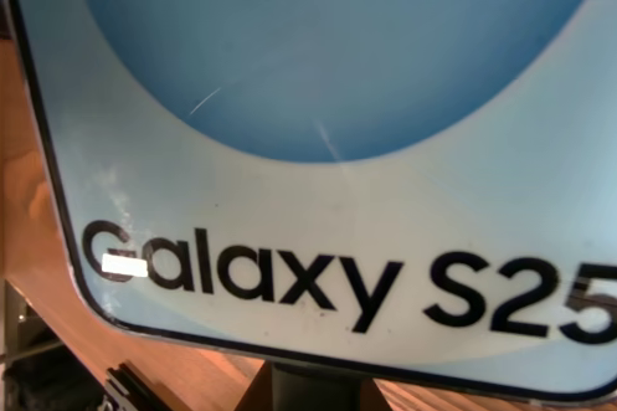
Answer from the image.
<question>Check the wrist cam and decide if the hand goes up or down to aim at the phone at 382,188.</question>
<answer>up</answer>
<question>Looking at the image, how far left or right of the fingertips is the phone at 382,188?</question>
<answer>right by 0.3in</answer>
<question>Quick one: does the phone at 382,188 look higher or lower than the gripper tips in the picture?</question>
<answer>higher</answer>
